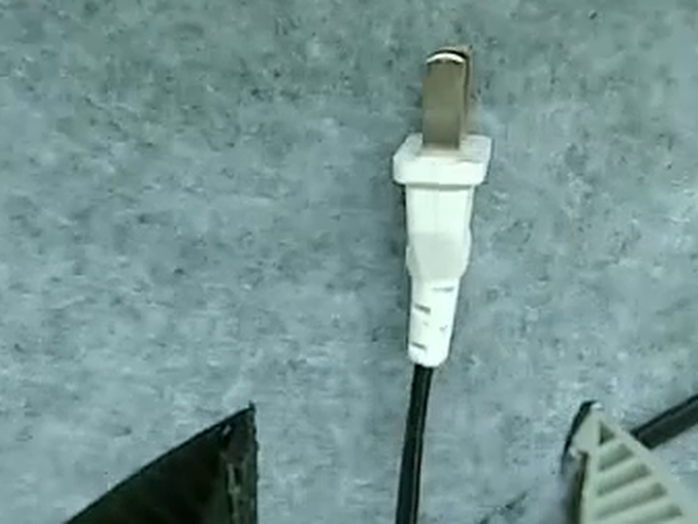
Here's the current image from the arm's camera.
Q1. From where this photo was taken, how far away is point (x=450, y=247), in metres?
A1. 0.163 metres

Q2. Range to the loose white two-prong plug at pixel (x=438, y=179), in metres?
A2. 0.158 metres

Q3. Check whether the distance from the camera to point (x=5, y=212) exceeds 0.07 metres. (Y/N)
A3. Y

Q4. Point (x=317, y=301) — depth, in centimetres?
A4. 17.2 centimetres

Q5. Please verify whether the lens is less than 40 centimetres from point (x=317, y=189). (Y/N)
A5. Y

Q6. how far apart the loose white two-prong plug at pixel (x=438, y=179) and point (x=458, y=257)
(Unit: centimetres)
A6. 1.5 centimetres

